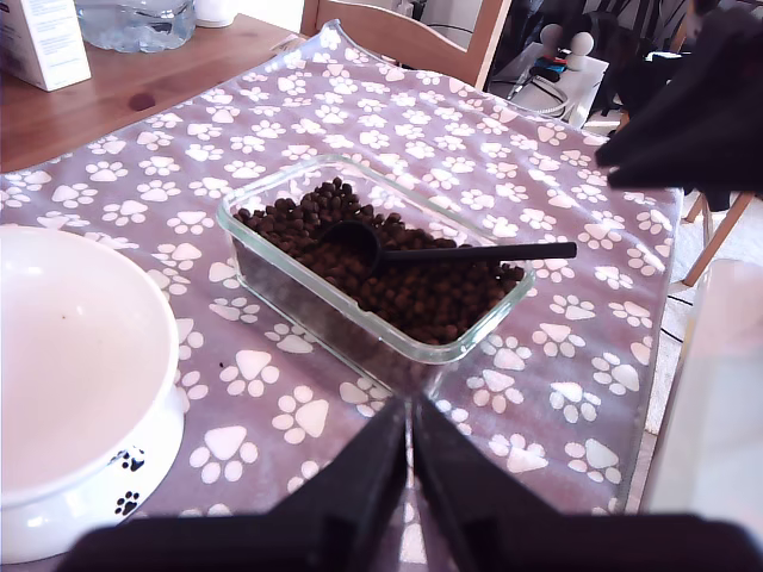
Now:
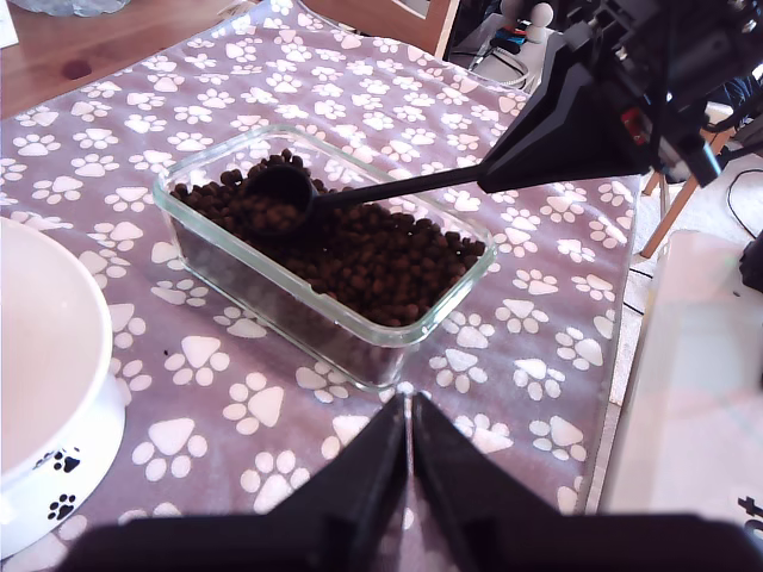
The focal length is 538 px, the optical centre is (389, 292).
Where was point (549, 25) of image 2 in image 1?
[589, 53]
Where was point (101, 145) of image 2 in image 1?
[164, 172]
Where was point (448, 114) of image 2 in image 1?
[488, 144]
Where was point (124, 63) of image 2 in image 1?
[185, 96]
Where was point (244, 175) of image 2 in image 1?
[297, 202]
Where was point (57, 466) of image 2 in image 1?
[125, 465]
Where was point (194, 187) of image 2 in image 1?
[255, 211]
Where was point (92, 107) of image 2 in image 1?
[156, 137]
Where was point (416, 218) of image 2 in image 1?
[458, 243]
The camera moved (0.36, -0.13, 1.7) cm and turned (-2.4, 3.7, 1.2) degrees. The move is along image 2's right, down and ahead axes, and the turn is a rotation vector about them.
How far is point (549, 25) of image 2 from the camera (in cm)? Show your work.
Same point in image 1: (589, 53)
Lens distortion: small
Corrected for the turn = (589, 53) rotated by (2.4, -3.7, -1.2) degrees = (549, 27)
Disparity in y = 27 - 25 = 2 px, too small to triangulate
Depth ≈ 203.9 cm
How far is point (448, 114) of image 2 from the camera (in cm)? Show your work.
Same point in image 1: (488, 144)
Lens distortion: small
Corrected for the turn = (488, 144) rotated by (2.4, -3.7, -1.2) degrees = (450, 119)
Disparity in y = 119 - 114 = 5 px, too small to triangulate
Depth ≈ 56.5 cm
